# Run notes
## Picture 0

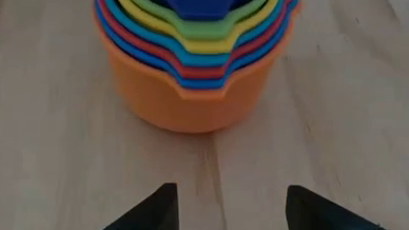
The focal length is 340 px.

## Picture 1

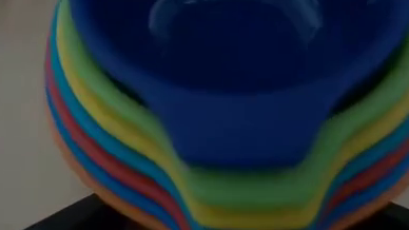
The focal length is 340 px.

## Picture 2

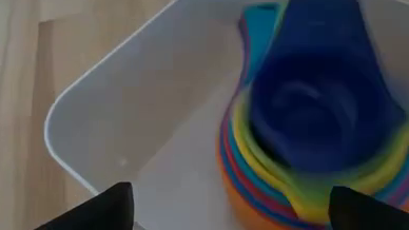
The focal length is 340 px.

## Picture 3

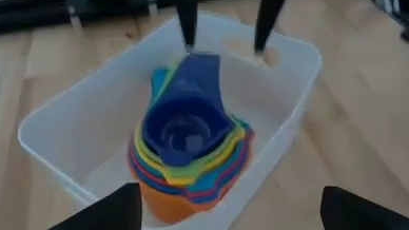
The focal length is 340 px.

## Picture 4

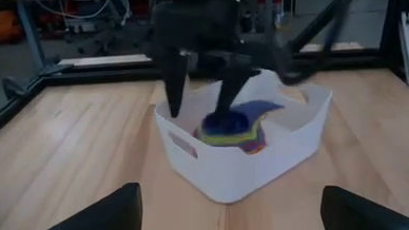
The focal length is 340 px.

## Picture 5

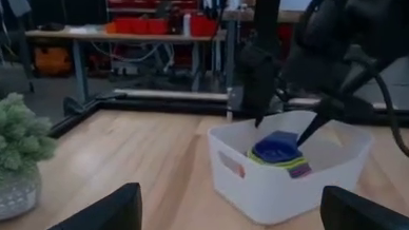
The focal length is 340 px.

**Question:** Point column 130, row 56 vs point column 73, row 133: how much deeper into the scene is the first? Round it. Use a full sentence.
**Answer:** The distance from the camera to point column 130, row 56 exceeds that to point column 73, row 133 by 336 cm.

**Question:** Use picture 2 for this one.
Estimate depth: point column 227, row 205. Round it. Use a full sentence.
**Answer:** The image puts point column 227, row 205 at a depth of 19 cm.

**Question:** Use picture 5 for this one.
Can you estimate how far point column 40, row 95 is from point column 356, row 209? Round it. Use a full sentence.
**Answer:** The distance of point column 356, row 209 from point column 40, row 95 is about 417 cm.

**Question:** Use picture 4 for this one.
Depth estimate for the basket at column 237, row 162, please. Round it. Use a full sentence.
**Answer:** Seen from the camera, the basket at column 237, row 162 lies at a depth of 35 cm.

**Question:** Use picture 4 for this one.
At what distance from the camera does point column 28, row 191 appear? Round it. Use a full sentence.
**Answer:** From where the picture was taken, point column 28, row 191 is about 43 cm away.

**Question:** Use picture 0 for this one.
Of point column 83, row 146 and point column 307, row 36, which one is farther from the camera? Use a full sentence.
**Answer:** Of point column 307, row 36 and point column 83, row 146, the more distant from the viewpoint is point column 307, row 36.

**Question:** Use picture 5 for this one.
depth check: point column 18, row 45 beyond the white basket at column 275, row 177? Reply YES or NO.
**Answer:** YES

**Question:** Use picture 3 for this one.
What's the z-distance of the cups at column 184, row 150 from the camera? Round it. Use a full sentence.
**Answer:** The cups at column 184, row 150 are at a depth of 21 cm.

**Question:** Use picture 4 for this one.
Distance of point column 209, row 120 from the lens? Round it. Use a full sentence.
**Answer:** The camera sees point column 209, row 120 at a depth of 38 cm.

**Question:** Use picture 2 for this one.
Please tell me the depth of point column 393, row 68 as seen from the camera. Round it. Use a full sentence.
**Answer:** The image puts point column 393, row 68 at a depth of 23 cm.

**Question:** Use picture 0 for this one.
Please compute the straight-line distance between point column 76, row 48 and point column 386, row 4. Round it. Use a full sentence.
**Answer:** A straight line from point column 76, row 48 to point column 386, row 4 would be 21 cm long.

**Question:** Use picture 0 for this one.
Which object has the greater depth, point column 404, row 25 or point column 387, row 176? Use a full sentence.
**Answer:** Depth comparison of point column 404, row 25 and point column 387, row 176: the farther is point column 404, row 25.

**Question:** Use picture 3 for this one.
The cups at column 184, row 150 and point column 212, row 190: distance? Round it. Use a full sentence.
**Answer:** A straight line from the cups at column 184, row 150 to point column 212, row 190 would be 3 cm long.

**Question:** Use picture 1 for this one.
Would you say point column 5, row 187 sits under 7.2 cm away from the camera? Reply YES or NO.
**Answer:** NO

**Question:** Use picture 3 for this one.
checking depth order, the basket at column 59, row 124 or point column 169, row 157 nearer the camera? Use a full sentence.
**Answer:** Comparing the basket at column 59, row 124 with point column 169, row 157, the nearer to the camera is point column 169, row 157.

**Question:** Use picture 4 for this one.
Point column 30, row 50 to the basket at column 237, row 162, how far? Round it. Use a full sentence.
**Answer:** The direct distance between point column 30, row 50 and the basket at column 237, row 162 works out to 432 cm.

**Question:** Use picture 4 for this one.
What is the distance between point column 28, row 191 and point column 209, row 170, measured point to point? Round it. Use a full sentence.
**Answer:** A string stretched from point column 28, row 191 to point column 209, row 170 would measure 24 cm.

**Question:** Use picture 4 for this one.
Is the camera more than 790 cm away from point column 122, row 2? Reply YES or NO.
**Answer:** NO

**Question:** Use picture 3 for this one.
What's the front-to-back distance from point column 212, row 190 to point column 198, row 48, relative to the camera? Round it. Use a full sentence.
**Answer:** Along the optical axis, point column 198, row 48 is offset behind point column 212, row 190 by 14 cm.

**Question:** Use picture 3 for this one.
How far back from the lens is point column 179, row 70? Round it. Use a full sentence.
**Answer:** The camera sees point column 179, row 70 at a depth of 26 cm.

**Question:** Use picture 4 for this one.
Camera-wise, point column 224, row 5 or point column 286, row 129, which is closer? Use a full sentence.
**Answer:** Of point column 224, row 5 and point column 286, row 129, the shallower in depth is point column 224, row 5.

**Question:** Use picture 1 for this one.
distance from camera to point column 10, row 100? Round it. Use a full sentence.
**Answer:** Point column 10, row 100 lies at roughly 14 cm from the camera.

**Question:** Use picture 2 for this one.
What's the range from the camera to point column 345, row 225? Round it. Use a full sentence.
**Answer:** Along the camera's viewing axis, point column 345, row 225 is 10 cm out.

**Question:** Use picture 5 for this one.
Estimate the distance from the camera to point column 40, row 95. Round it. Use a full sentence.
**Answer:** Along the camera's viewing axis, point column 40, row 95 is 382 cm out.

